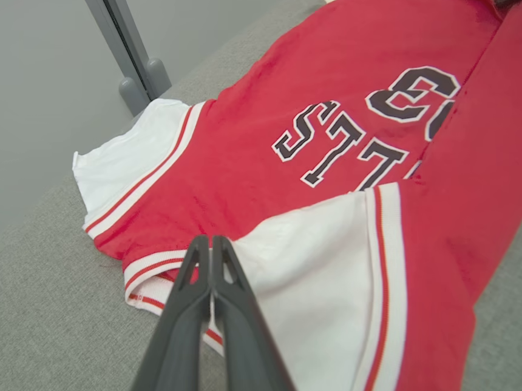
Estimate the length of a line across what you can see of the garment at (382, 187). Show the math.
True size ~ 30.2 cm
Edges: (152, 102), (512, 235)
Apparent size = sqrt((512 - 152)**2 + (235 - 102)**2) = 384 px
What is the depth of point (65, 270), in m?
0.229
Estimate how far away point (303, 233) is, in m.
0.171
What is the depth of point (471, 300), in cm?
15.4
